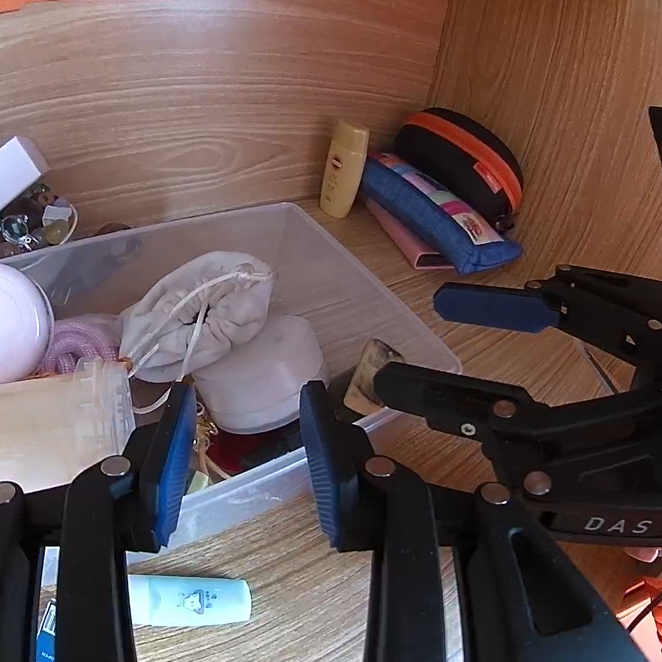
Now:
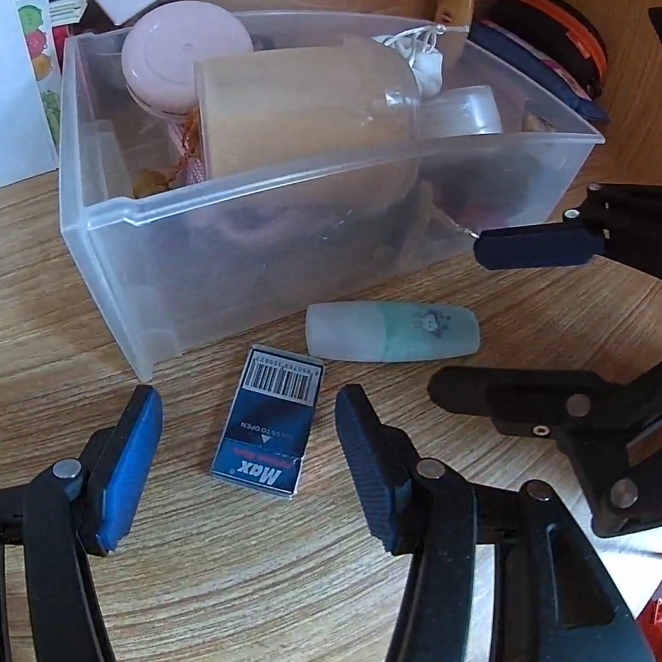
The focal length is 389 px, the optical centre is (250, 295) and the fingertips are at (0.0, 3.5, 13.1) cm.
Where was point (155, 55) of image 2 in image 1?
out of view
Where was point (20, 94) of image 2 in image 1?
out of view
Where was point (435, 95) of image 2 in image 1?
[252, 338]
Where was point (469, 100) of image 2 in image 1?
[276, 358]
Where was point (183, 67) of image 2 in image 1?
out of view
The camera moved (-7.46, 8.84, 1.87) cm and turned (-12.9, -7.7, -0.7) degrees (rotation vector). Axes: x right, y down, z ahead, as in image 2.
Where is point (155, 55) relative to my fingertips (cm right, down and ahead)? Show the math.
Match in image 1: out of view, so can't triangulate
Estimated depth ≈ 14.6 cm
Right of the camera ≈ -4.3 cm
Down from the camera ≈ -10.7 cm
Offset = (right, down, depth) − fingertips = (-4.3, -10.7, 14.6) − (0.0, 3.5, 13.1) = (-4.3, -14.2, 1.5) cm
If I closed now, would that point be between the fingertips? no
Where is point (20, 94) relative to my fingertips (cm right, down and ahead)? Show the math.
Match in image 1: out of view, so can't triangulate
Estimated depth ≈ 16.6 cm
Right of the camera ≈ -12.7 cm
Down from the camera ≈ -11.1 cm
Offset = (right, down, depth) − fingertips = (-12.7, -11.1, 16.6) − (0.0, 3.5, 13.1) = (-12.7, -14.6, 3.5) cm
If I closed now, would that point be between the fingertips? no
